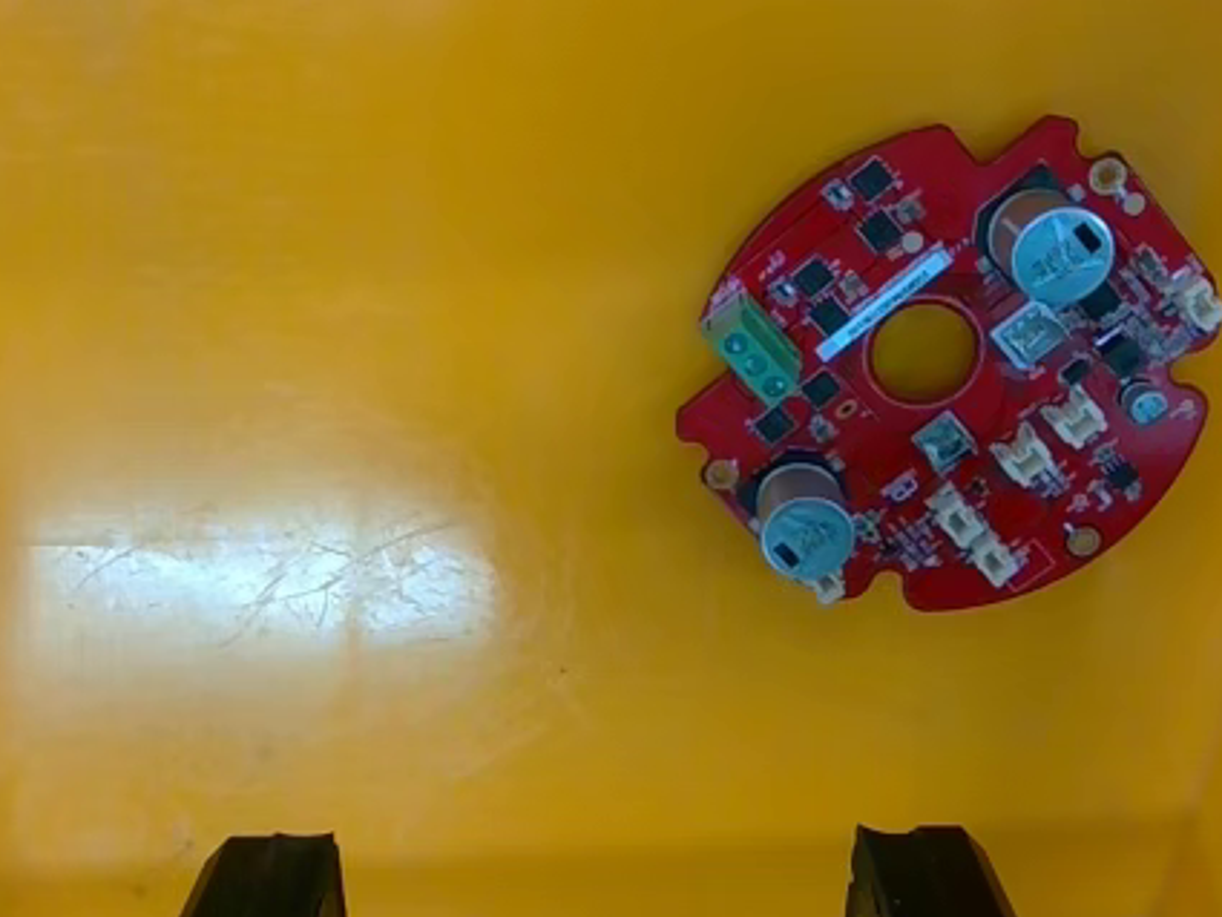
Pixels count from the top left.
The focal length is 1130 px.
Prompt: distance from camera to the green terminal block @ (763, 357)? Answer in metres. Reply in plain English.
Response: Measured from the camera, the green terminal block @ (763, 357) is 0.195 m away.

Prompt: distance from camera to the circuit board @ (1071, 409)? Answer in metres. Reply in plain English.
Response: Measured from the camera, the circuit board @ (1071, 409) is 0.199 m away.

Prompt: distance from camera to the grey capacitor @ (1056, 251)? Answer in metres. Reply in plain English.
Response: Measured from the camera, the grey capacitor @ (1056, 251) is 0.175 m away.

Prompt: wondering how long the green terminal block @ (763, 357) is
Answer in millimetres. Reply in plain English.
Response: The overall length of the green terminal block @ (763, 357) works out to 19 mm.

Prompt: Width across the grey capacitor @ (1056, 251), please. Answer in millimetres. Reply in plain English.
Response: A gripper closing on the grey capacitor @ (1056, 251) needs an opening of about 20 mm.

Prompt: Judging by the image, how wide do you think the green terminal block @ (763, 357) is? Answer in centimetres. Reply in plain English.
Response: The breadth of the green terminal block @ (763, 357) is about 1.1 cm.

